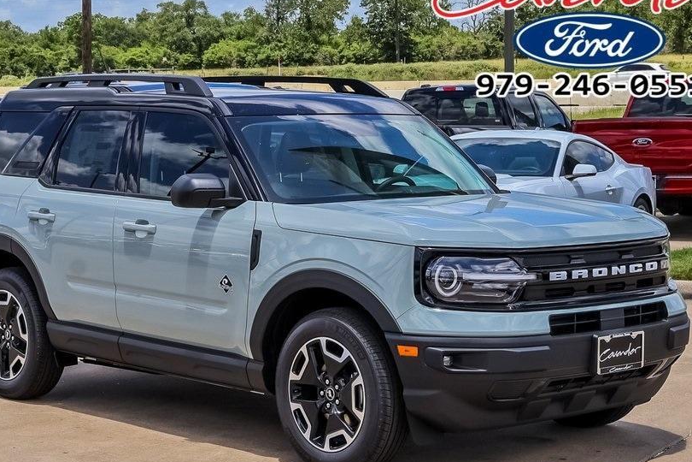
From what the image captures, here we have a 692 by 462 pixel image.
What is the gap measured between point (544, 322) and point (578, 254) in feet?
1.34

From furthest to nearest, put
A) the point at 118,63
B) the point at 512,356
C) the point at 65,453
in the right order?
the point at 118,63 > the point at 65,453 > the point at 512,356

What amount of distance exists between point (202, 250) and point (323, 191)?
0.68 m

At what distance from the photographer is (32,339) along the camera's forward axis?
7.66 m

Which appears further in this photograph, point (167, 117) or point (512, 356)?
point (167, 117)

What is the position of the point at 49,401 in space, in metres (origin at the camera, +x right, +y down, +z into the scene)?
(-1.79, 1.03, 7.93)

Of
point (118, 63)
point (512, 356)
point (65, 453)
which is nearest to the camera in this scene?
point (512, 356)

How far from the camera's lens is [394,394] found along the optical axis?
5.80 meters

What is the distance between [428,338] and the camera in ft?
18.6

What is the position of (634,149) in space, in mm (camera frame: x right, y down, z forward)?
(3607, -1021, 16533)

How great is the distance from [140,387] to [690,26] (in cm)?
6669

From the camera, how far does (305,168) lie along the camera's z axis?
6.67m

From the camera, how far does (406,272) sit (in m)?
5.75

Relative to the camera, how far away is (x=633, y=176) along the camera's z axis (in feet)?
48.3

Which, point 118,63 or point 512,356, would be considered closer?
point 512,356

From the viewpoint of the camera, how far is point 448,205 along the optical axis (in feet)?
21.1

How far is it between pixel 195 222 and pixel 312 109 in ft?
2.99

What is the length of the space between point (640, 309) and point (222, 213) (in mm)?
2081

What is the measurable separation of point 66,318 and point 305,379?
6.42 ft

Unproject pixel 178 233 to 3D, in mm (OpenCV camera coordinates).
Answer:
(-862, 11, 6748)

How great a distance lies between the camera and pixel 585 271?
5921 millimetres

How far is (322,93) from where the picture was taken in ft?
24.3
